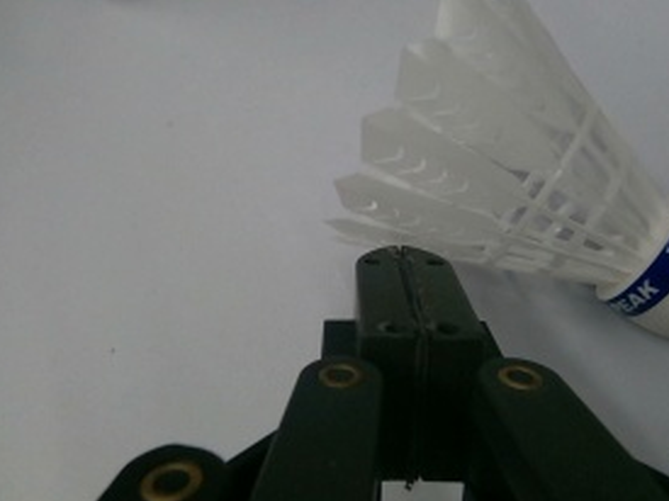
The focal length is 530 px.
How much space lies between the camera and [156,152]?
0.168 m

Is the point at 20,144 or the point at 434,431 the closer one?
the point at 434,431

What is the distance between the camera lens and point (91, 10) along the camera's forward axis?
8.02 inches

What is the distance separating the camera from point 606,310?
0.385 feet

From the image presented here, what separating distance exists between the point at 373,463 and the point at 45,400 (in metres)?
0.125

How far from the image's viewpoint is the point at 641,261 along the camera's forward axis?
83 millimetres

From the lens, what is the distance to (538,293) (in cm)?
12.2

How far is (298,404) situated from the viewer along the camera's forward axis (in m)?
0.064

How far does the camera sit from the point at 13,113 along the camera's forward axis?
19.4 cm

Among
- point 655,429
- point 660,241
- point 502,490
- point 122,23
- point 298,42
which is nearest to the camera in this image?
point 502,490

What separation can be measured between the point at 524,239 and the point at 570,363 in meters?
0.043

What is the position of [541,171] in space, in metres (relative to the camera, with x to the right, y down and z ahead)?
(0.034, -0.013, 0.085)

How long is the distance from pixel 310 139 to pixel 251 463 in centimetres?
10.9

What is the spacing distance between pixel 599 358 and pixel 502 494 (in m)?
0.065

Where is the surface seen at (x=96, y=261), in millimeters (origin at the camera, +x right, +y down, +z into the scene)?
(-71, 3, 159)

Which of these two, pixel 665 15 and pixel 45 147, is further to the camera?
pixel 45 147

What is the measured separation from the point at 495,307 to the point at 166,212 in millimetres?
98

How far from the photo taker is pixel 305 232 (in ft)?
0.471

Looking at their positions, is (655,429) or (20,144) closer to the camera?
(655,429)

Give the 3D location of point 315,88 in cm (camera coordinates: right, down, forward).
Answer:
(-0.6, -5.0, 16.2)

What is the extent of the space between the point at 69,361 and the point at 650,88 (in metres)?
0.173

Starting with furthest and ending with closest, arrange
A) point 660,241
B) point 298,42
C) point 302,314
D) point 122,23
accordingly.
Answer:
point 122,23, point 298,42, point 302,314, point 660,241

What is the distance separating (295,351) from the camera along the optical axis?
0.433ft
